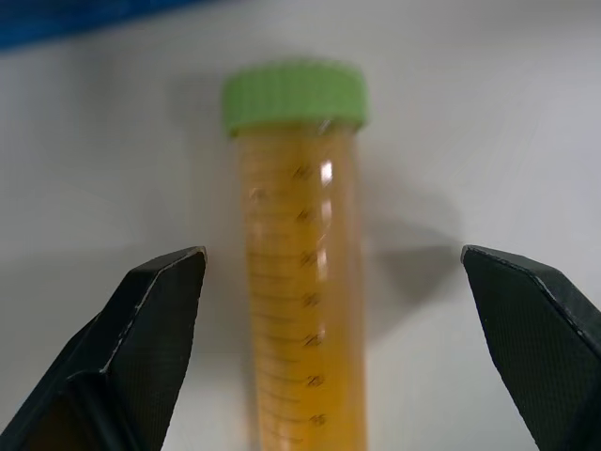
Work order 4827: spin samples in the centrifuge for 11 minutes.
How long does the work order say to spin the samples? The work order says to spin the samples for 11 minutes.
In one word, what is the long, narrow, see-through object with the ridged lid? Tube
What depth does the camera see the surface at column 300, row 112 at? Along the camera's viewing axis, the surface at column 300, row 112 is 8.1 centimeters out.
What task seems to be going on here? The gripper seems to be lining up to grasp the item between its open jaws.
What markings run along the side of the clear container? Graduation lines with numbers
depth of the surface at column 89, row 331 The distance between the lens and the surface at column 89, row 331 is 6.2 centimeters.
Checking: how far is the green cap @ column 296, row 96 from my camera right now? In camera coordinates, the green cap @ column 296, row 96 has a depth of 8.1 centimeters.
